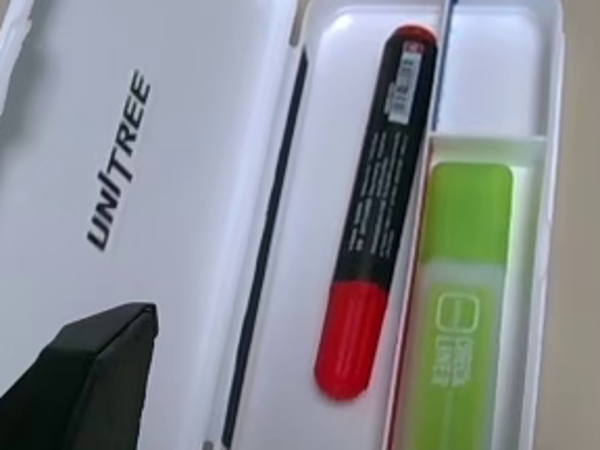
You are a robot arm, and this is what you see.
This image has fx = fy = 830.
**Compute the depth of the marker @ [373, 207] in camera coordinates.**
The marker @ [373, 207] sits about 24.9 cm away.

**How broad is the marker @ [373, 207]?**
Maybe 1.8 cm.

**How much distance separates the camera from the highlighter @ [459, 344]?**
Looks like 23.3 cm.

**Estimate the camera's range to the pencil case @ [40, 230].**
20.5 cm, roughly.

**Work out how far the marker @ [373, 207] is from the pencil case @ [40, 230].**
Best guess: 9.7 cm.

